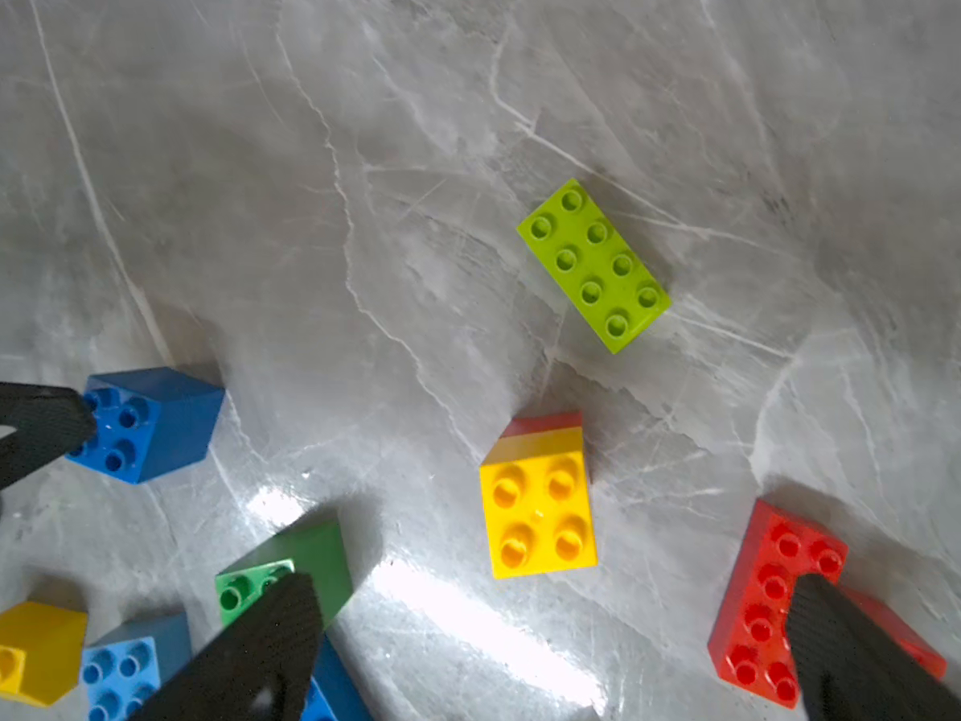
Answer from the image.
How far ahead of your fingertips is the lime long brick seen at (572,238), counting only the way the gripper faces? In the gripper's forward direction, the gap from the tips to the lime long brick seen at (572,238) measures 14.4 cm.
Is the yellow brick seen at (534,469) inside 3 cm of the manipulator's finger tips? no
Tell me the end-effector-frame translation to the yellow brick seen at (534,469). The hand-frame displacement from the fingertips to the yellow brick seen at (534,469) is 0.6 cm left, 2.7 cm down and 6.0 cm forward.
